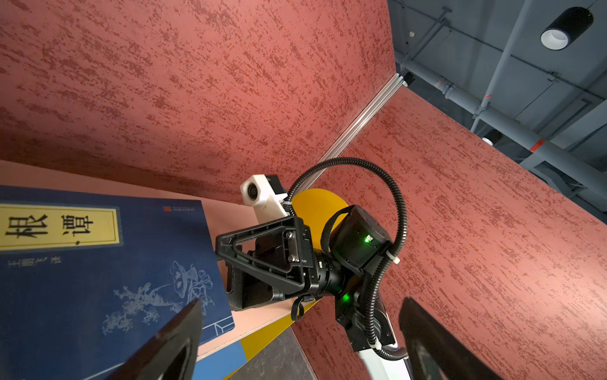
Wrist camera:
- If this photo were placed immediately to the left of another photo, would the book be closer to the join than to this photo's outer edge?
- no
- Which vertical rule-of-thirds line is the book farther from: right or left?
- right
